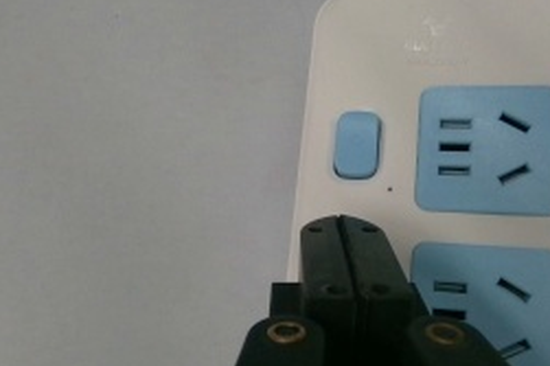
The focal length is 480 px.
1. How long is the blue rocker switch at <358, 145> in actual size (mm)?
18 millimetres, roughly.
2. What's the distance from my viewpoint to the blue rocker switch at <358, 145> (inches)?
Somewhere near 5.0 inches.
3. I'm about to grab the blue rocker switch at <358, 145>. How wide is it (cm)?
My estimate is 1.1 centimetres.
